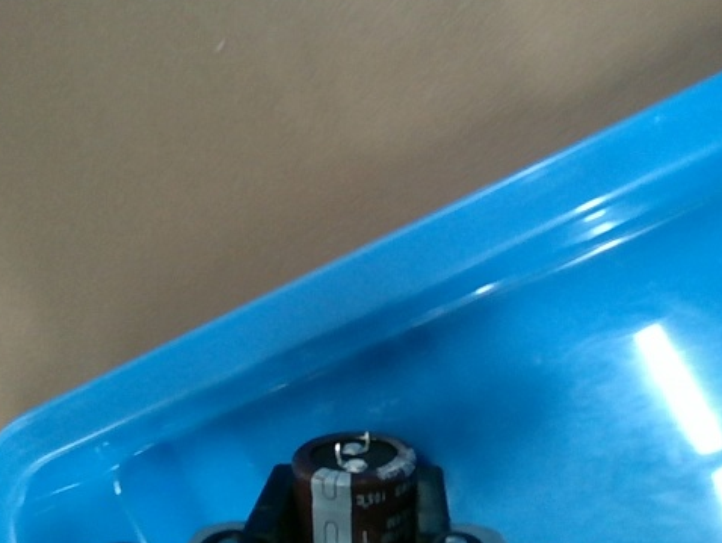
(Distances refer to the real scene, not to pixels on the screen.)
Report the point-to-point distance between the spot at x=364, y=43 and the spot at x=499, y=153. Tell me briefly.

Just about 0.044 meters.

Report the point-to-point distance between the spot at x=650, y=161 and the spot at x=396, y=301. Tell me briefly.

Just about 0.056 meters.

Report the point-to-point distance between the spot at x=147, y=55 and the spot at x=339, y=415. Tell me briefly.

Just about 0.110 meters.

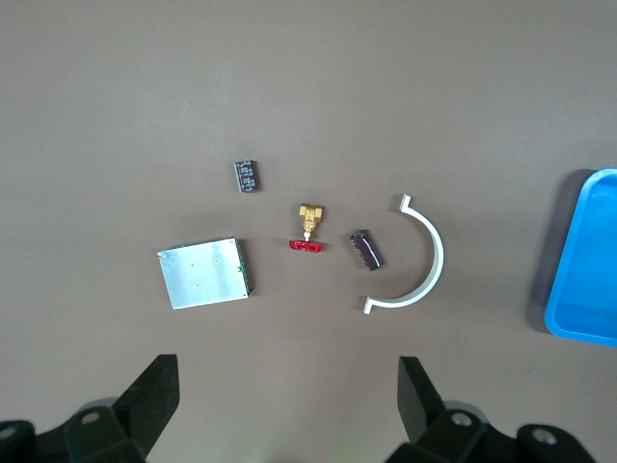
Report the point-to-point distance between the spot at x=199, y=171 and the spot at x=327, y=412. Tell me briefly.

Just about 0.472 meters.

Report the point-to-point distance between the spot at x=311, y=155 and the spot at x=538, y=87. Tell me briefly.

Just about 0.347 meters.

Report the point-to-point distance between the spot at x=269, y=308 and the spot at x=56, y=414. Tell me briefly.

Just about 0.472 meters.

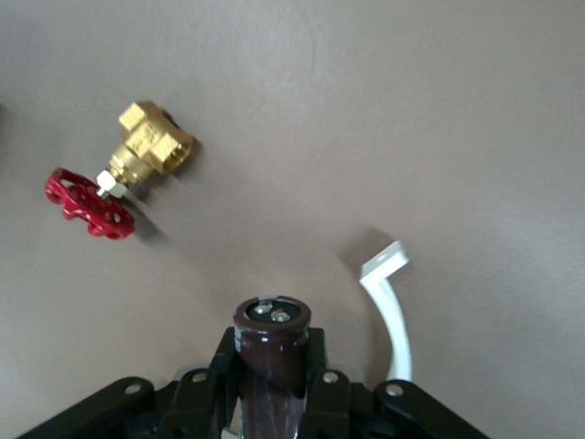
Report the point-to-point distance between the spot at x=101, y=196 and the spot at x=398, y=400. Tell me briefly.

Just about 0.183 meters.

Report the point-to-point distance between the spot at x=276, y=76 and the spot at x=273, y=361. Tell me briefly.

Just about 0.150 meters.

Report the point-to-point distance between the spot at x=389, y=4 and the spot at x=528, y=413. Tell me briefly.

Just about 0.243 meters.

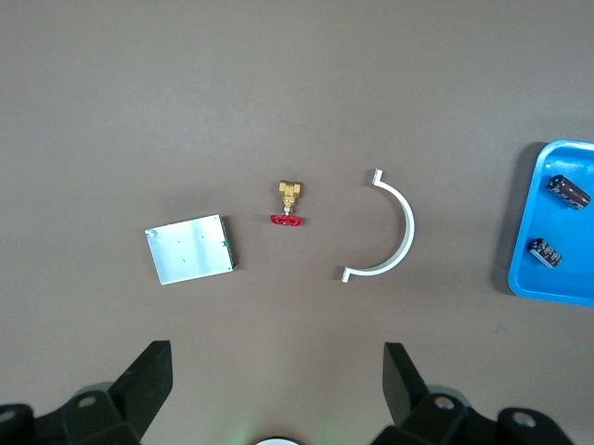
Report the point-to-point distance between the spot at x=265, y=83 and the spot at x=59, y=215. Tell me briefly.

Just about 0.433 meters.

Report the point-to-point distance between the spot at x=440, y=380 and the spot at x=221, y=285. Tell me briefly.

Just about 0.445 meters.

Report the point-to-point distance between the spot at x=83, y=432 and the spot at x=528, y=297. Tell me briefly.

Just about 0.682 meters.

